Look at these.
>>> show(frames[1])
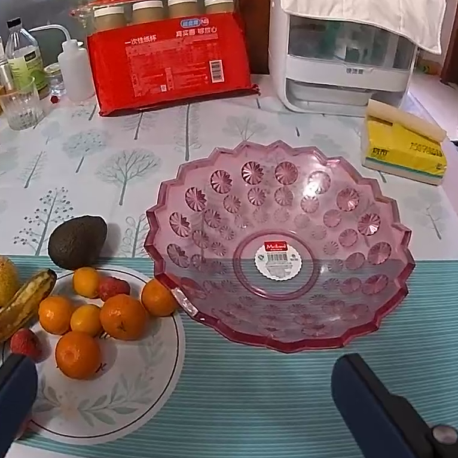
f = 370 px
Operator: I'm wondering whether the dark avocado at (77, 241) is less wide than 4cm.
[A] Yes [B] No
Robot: [B]
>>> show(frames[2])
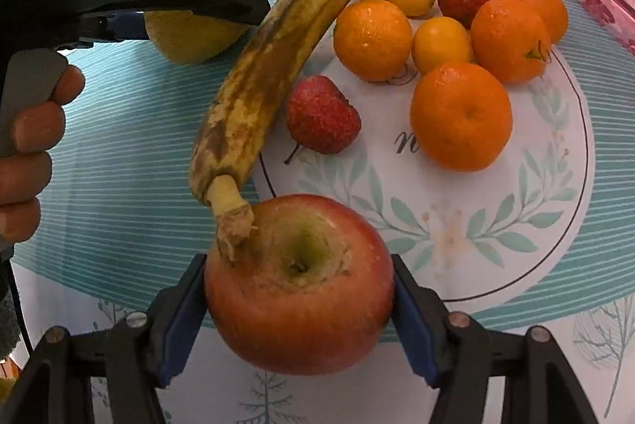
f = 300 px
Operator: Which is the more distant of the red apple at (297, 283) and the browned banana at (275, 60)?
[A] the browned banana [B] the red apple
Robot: [A]
